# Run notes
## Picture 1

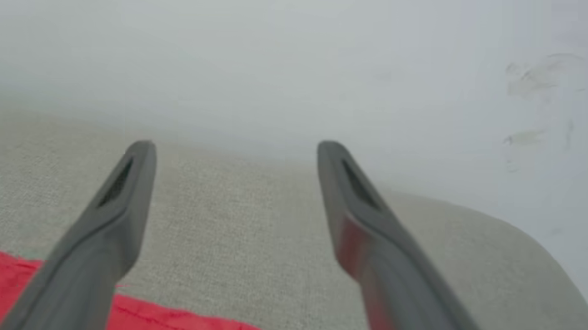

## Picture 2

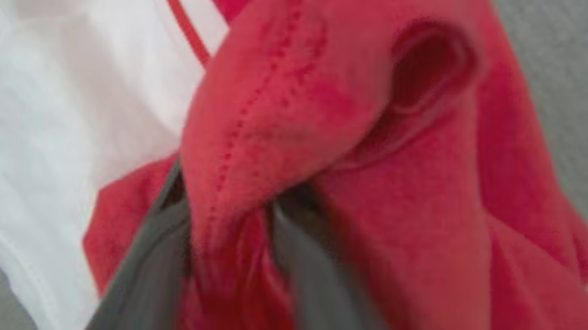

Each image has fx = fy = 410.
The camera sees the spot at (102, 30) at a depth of 12.1 centimetres.
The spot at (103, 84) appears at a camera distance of 11.9 centimetres.
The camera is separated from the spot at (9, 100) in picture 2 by 11.7 centimetres.
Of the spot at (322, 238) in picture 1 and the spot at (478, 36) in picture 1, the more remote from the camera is the spot at (478, 36) in picture 1.
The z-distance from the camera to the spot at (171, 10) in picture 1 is 54.8 centimetres.
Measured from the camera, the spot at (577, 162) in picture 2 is 10.9 centimetres away.
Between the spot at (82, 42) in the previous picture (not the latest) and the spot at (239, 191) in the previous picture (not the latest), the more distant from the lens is the spot at (82, 42) in the previous picture (not the latest).
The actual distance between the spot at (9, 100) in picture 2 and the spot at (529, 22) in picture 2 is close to 14.8 centimetres.
